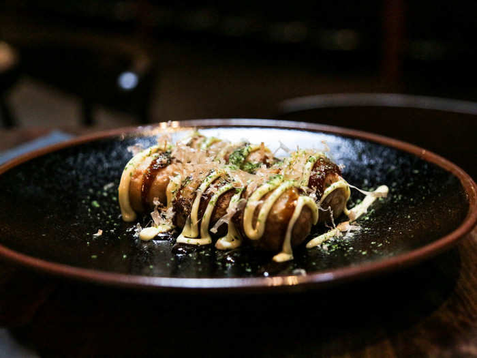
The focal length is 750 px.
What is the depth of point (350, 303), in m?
0.343
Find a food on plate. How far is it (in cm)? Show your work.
Pixel: (235, 195)
Edges: (120, 185), (384, 195)
Span in the image = sqrt((384 - 120)**2 + (195 - 185)**2) = 264 px
True span ~ 14.1 cm
Depth = focal length * true span / span in the image = 750 * 14.1 / 264 = 40.1 cm
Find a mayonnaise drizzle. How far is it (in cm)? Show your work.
Pixel: (127, 182)
Edges: (122, 219), (144, 149)
Span in the image = sqrt((144 - 122)**2 + (219 - 149)**2) = 73 px
True span ~ 4.1 cm
Depth = focal length * true span / span in the image = 750 * 4.1 / 73 = 42.1 cm
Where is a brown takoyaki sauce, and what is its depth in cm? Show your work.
Pixel: (152, 174)
Edges: (142, 206), (165, 151)
Span in the image = sqrt((165 - 142)**2 + (206 - 151)**2) = 60 px
True span ~ 3.4 cm
Depth = focal length * true span / span in the image = 750 * 3.4 / 60 = 42.5 cm
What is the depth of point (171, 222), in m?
0.406
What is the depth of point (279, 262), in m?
0.368
